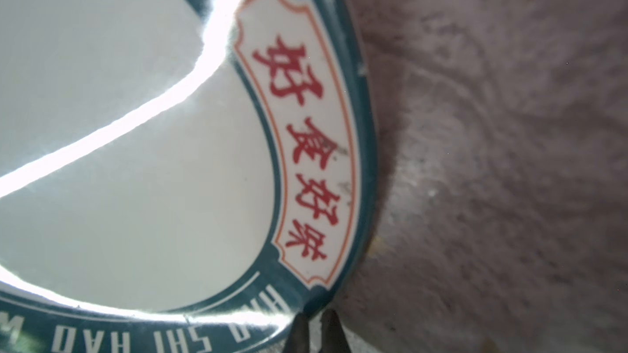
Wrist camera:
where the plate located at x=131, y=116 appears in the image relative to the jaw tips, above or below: above
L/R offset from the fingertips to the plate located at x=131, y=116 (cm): 4.5 left
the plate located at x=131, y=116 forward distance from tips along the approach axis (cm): 1.0
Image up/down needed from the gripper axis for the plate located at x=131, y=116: up
